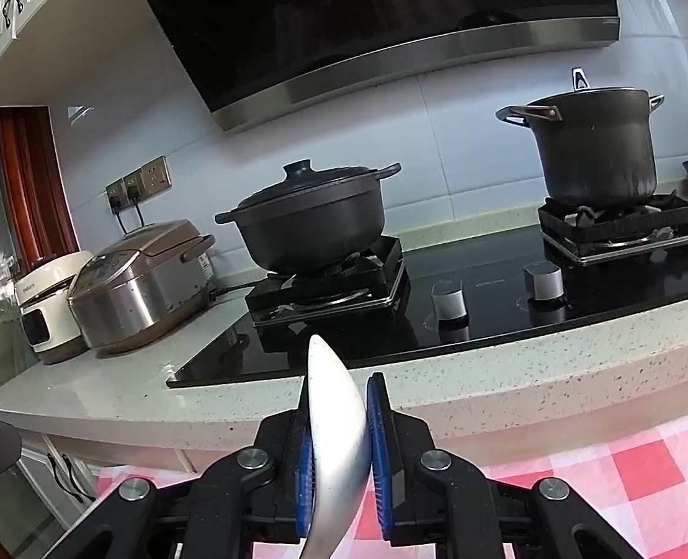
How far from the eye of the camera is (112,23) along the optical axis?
0.72 m

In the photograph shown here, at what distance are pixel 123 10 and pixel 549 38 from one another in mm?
1008

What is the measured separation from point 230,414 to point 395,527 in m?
0.31

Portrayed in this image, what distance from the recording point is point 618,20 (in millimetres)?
492

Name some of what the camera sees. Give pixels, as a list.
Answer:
- checked cloth (682, 503)

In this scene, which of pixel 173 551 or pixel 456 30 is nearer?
pixel 173 551

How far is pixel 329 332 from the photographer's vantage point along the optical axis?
0.46 meters

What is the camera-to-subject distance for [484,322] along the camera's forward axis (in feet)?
1.18

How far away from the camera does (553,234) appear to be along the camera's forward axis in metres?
0.53

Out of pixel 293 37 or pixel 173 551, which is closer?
pixel 173 551

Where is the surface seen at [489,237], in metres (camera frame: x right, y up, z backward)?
(0.277, 0.080, -0.689)

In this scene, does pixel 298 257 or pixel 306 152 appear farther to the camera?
pixel 306 152

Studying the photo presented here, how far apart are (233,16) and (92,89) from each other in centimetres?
67.2

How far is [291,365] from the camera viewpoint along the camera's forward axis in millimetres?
401

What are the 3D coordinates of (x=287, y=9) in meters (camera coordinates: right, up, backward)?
(-0.104, 0.504, -0.580)

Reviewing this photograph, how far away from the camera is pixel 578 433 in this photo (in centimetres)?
26.2

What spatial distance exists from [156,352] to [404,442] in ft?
2.05

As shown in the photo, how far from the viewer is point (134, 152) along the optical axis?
3.084 ft
